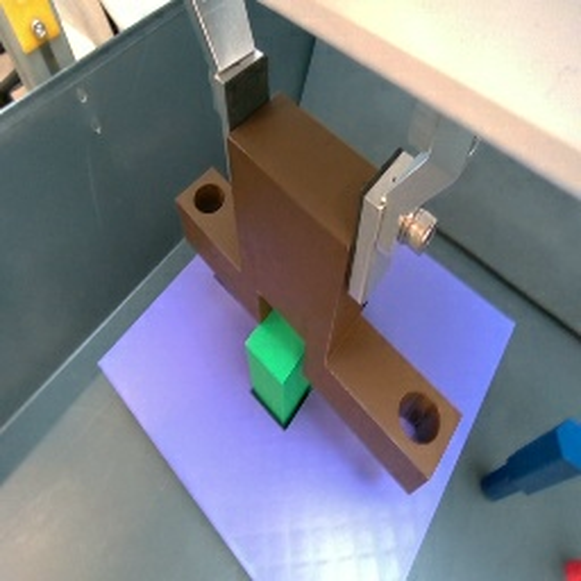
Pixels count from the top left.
* **real distance the point at (51,219) to the point at (563,457):** 36.7 cm
* **closest to lens, the point at (450,355) or the point at (184,171):** the point at (450,355)
* **the point at (259,105) distance from viewpoint:** 14.4 cm
